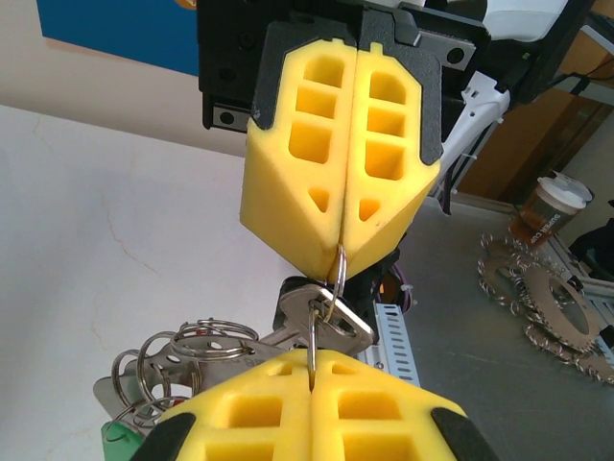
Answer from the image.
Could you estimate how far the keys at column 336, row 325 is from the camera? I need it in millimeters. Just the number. 104
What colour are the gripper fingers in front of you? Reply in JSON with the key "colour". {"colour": "yellow"}
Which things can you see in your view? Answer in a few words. Gripper fingers, keys, metal rings, a cup, toothed rings
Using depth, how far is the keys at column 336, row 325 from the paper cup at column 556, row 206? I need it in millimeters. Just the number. 781
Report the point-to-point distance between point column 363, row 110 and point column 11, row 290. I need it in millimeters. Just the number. 488
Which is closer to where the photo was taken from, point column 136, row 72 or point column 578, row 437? point column 578, row 437
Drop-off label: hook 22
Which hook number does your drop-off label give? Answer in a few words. Hook 22
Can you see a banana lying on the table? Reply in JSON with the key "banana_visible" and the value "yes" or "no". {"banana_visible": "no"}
